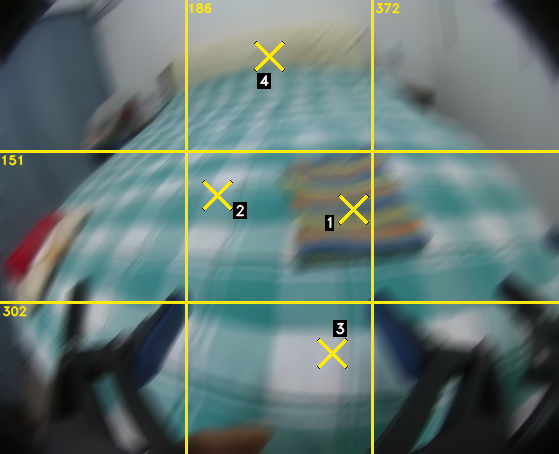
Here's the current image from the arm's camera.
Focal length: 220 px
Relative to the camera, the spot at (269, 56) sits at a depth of 116.2 cm.
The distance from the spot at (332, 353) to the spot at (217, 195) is 34.0 cm.
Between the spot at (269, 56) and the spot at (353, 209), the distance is 150.0 cm.
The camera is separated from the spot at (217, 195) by 40.6 cm.
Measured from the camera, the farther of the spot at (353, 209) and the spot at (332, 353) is the spot at (353, 209).
